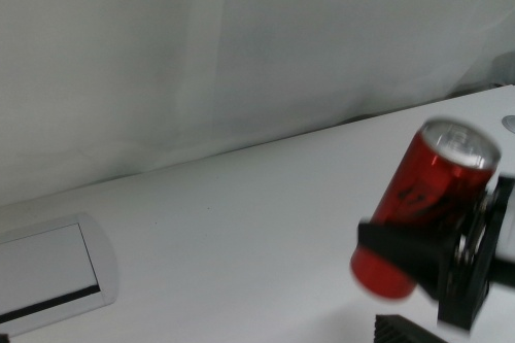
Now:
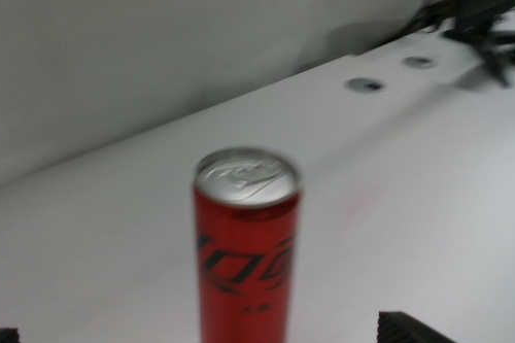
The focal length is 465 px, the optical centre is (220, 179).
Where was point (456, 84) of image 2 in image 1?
out of view
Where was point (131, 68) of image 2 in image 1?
[318, 73]
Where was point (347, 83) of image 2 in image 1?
[505, 123]
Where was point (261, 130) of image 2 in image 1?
hidden
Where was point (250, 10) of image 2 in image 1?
[433, 32]
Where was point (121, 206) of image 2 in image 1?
[292, 195]
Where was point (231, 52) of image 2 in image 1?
[403, 66]
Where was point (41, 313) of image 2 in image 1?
[233, 265]
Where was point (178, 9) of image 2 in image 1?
[372, 29]
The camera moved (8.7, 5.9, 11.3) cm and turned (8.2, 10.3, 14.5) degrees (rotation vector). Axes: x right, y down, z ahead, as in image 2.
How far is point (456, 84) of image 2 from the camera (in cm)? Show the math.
Same point in image 1: out of view, so can't triangulate
Depth by eye: about 58.1 cm
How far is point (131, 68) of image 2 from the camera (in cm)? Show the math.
Same point in image 1: (318, 73)
Lens distortion: small
With the camera's turn undone = (318, 73) rotated by (-8.2, -10.3, -14.5) degrees = (212, 132)
Parallax in x = 212 - 131 = 81 px
Pixels from centre = 212 - 220 = -8 px
Depth = (focal length * move right - pixels from centre * move ahead) / parallax = (465 * 8.7 - (-8) * 11.3) / 81 = (4045.5 - (-90.4)) / 81 = 4135.9 / 81 = 51.1 cm
